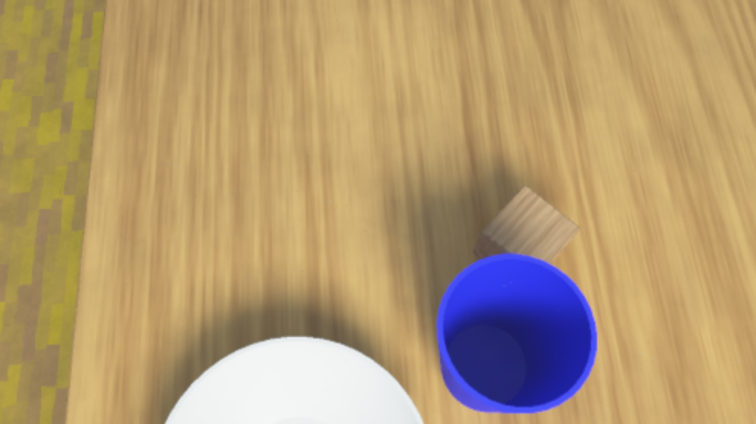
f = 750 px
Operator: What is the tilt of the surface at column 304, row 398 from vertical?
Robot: 51 deg
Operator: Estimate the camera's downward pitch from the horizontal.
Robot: 69 deg
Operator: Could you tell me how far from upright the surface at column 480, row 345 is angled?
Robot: 90 deg
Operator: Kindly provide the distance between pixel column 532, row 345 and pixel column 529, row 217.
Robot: 8.1 cm
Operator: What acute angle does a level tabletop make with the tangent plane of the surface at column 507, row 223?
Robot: 0 deg
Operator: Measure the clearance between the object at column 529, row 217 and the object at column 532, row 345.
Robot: 2.1 cm
